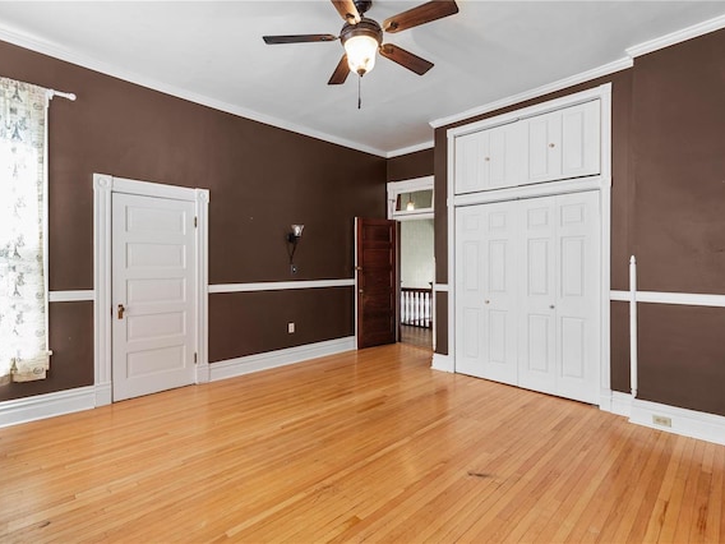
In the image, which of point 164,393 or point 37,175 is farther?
point 164,393

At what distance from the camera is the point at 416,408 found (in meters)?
3.71

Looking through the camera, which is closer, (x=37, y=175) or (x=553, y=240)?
(x=37, y=175)

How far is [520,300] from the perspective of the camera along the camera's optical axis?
4416 mm

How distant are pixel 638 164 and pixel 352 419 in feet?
11.0

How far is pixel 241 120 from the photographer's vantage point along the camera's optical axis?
4826mm

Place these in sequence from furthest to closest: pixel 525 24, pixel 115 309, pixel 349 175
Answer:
pixel 349 175 → pixel 115 309 → pixel 525 24

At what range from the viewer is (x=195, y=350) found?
4411mm

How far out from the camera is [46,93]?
11.0ft

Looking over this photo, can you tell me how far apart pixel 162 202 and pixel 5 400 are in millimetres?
2206

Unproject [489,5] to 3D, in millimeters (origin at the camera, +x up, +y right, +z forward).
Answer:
(1936, 921, 2870)

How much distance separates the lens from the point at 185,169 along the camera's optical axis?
433cm

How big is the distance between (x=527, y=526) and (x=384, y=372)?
2922mm

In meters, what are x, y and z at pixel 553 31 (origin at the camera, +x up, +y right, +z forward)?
(1.97, 1.56, 3.23)

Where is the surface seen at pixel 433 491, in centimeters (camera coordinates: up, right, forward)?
(-132, 42, 236)

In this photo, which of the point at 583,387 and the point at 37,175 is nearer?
the point at 37,175

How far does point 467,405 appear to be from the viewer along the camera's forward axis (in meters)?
3.81

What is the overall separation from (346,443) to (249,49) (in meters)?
3.41

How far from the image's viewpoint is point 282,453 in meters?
2.82

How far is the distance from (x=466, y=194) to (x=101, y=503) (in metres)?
4.47

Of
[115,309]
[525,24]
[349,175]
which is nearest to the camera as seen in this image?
[525,24]

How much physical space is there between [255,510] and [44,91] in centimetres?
382

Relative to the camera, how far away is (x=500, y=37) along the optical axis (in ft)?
10.8
